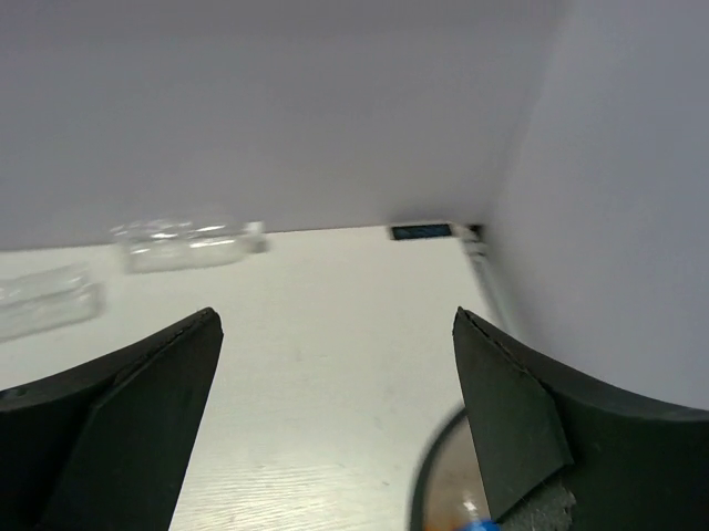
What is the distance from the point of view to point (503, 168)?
66.8 centimetres

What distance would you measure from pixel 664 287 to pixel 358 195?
16.40 inches

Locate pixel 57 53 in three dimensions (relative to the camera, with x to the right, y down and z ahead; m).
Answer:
(-0.320, -0.235, 0.460)

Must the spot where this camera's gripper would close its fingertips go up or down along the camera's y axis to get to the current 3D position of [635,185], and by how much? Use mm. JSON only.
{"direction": "up", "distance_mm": 101}

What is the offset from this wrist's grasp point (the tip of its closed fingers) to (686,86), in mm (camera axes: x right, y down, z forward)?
(282, -171, 207)

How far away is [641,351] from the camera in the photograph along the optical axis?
0.425 metres

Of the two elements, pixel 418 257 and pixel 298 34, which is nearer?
pixel 298 34

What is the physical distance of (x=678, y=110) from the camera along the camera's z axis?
14.37 inches

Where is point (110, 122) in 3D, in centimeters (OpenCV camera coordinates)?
(-30.0, -18.4, 52.6)

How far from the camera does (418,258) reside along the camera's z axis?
0.689 metres

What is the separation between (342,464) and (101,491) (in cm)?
44.5

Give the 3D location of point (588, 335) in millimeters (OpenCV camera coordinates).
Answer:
(274, 75, 504)

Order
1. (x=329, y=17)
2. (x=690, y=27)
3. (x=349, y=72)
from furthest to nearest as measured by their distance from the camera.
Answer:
1. (x=349, y=72)
2. (x=329, y=17)
3. (x=690, y=27)

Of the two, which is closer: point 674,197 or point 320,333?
point 674,197

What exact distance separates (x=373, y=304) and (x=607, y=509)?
564mm

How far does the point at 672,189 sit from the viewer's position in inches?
14.80

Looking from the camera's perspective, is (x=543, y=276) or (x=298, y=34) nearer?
(x=298, y=34)

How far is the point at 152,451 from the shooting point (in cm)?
10.0

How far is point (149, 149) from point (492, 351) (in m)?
0.575

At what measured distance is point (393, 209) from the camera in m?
0.707

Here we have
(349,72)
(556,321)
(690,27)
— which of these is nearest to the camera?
(690,27)

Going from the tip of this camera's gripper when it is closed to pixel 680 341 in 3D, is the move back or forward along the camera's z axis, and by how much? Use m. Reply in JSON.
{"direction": "forward", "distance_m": 0.231}

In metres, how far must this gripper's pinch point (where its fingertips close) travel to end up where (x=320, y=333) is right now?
0.452

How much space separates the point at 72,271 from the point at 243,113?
361mm

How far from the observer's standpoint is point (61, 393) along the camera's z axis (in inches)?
2.96

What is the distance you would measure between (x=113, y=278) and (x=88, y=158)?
177 mm

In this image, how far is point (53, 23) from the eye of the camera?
0.439 metres
